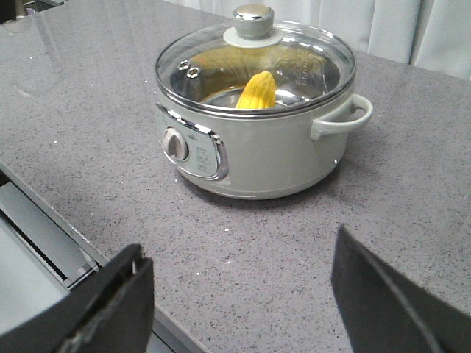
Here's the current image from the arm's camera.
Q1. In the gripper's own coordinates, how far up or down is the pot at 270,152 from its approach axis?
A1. It's 46 mm down.

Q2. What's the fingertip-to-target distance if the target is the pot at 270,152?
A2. The fingertips are 265 mm from the pot.

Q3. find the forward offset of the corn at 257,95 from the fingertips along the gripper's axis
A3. Something like 374 mm.

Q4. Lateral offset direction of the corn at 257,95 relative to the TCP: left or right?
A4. From what I can see, right.

